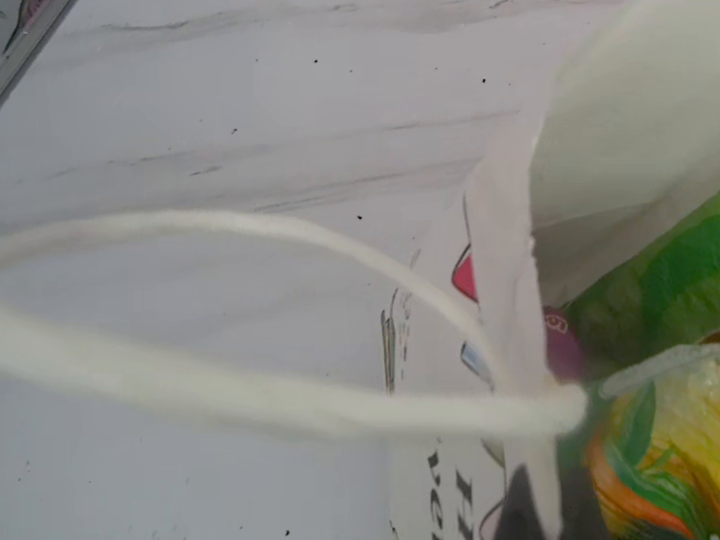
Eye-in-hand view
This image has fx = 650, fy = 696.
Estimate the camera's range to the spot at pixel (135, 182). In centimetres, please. The camera is 42.5 centimetres from the spot at pixel (135, 182).
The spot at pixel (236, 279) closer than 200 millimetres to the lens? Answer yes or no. no
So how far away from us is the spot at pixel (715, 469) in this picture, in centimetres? I'd say 14.4 centimetres.
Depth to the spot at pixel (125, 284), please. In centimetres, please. Roughly 40.4 centimetres from the viewpoint.
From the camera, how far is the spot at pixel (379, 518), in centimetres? I'd estimate 35.0 centimetres.
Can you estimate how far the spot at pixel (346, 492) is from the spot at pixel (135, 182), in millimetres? Estimated: 204 millimetres.
